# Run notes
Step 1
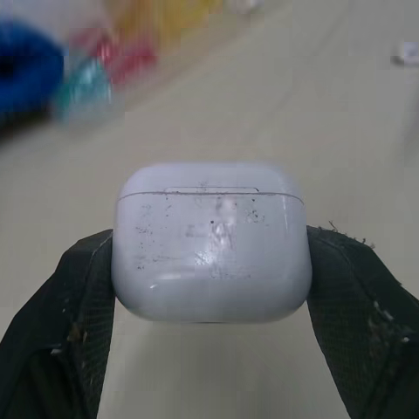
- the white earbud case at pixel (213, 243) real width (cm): 4.9
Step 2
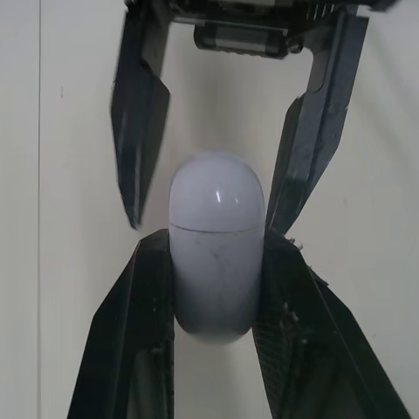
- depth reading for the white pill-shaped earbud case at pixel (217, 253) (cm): 6.9
